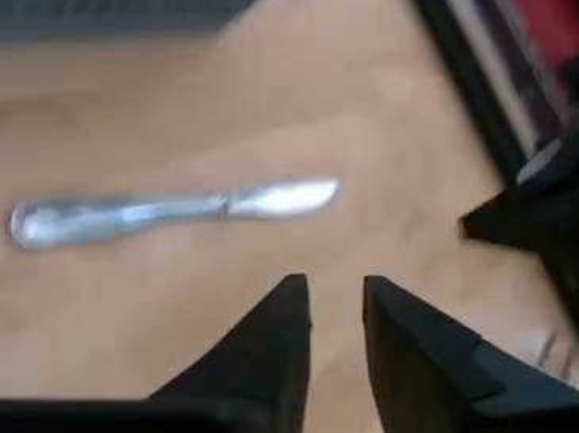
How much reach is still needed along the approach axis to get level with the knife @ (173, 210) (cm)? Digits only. 15.2
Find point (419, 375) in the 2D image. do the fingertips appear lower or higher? higher
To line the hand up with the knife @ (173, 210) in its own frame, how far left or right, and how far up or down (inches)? left 2.9, down 1.3
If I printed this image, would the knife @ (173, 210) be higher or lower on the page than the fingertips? higher
